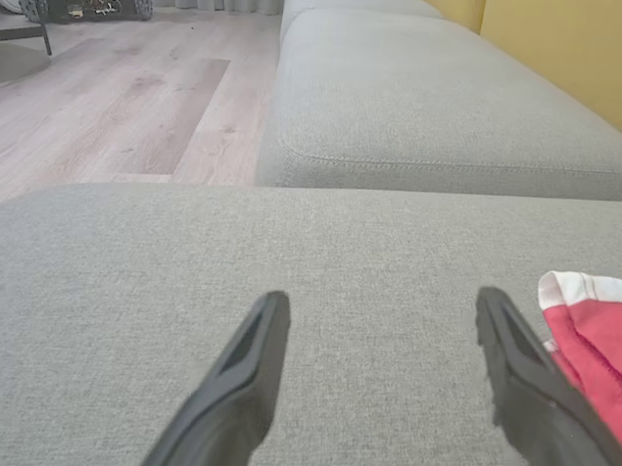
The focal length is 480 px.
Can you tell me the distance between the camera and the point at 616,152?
0.62 metres

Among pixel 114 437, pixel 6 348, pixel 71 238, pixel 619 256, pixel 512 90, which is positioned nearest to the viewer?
pixel 114 437

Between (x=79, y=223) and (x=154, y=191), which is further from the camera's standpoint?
(x=154, y=191)

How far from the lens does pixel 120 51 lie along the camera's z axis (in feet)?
7.79

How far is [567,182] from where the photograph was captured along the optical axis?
590 mm

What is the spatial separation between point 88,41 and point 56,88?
0.77 m

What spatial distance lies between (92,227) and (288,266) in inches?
6.16

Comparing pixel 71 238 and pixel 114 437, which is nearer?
pixel 114 437

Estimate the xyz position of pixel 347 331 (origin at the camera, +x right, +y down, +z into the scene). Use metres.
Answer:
(0.020, 0.055, 0.264)

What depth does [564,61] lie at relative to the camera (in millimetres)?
961

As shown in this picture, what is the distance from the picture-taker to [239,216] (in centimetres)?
38.7

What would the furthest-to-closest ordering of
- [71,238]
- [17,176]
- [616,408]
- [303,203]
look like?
[17,176] > [303,203] > [71,238] > [616,408]

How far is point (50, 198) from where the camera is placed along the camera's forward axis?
43.2cm

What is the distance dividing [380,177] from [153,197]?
270 millimetres

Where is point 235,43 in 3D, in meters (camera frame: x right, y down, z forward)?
(-0.385, -0.995, 2.653)

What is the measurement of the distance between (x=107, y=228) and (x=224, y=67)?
200.2 centimetres

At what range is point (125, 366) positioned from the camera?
0.821 ft

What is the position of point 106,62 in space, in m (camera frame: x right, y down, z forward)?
(-0.861, -0.726, 2.208)

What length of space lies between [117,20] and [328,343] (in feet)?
10.53

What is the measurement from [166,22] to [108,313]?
10.199 feet

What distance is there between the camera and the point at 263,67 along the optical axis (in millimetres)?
2269

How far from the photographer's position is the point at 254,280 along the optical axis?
12.10 inches

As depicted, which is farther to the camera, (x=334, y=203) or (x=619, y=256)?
(x=334, y=203)
